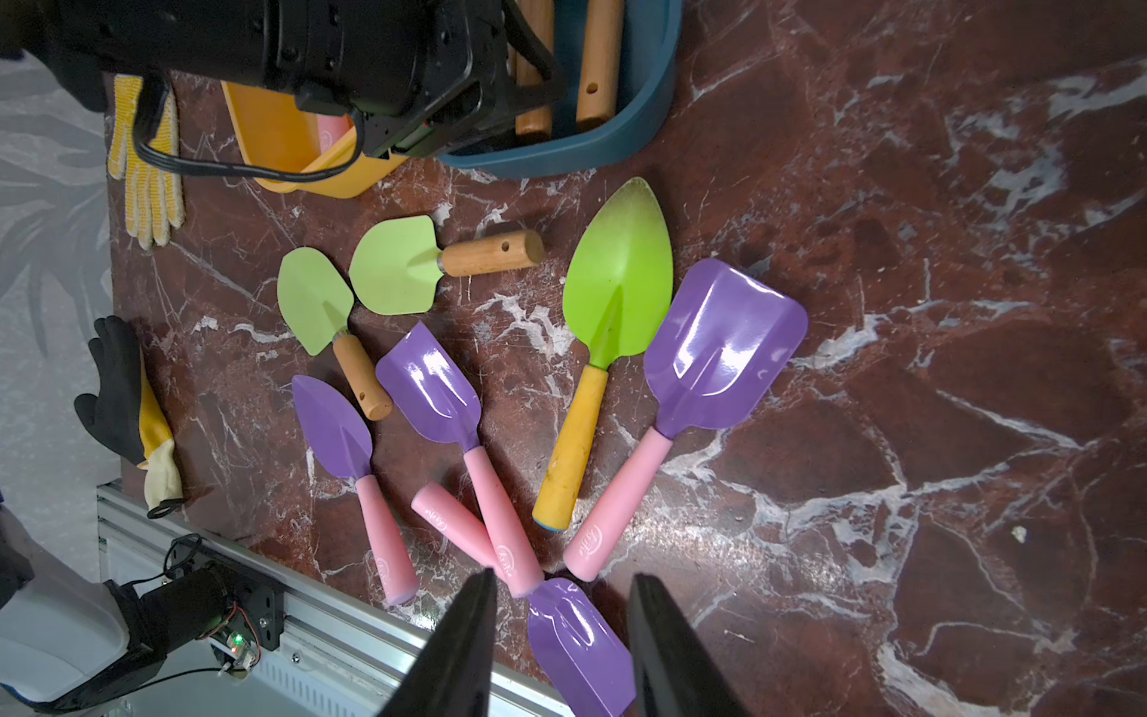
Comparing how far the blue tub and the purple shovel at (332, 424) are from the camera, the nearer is the blue tub.
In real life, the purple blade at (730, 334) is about 97 mm long.
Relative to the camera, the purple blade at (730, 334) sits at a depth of 230 mm.
